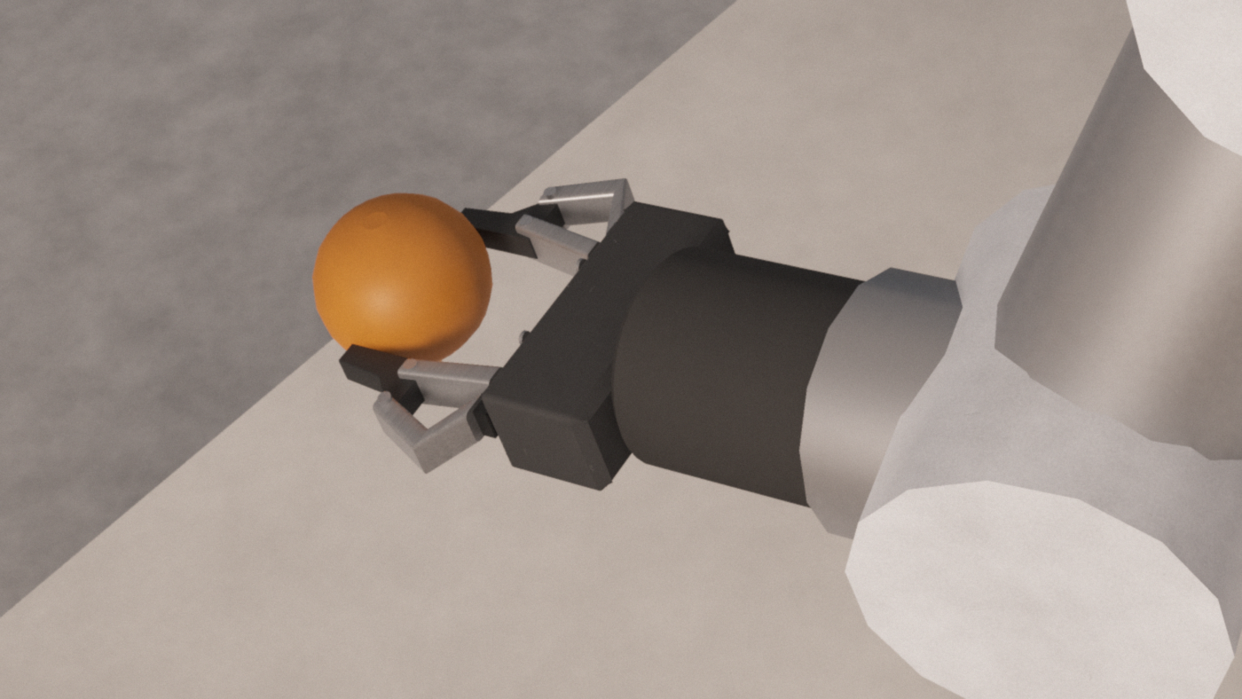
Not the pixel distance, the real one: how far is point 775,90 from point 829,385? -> 0.62 m
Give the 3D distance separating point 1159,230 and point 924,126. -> 0.67 m
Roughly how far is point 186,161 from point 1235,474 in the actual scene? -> 2.15 m
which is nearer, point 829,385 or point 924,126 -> point 829,385
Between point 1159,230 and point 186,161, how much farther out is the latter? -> 2.09 m
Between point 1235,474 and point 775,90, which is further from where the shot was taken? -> point 775,90
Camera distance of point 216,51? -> 2.86 m
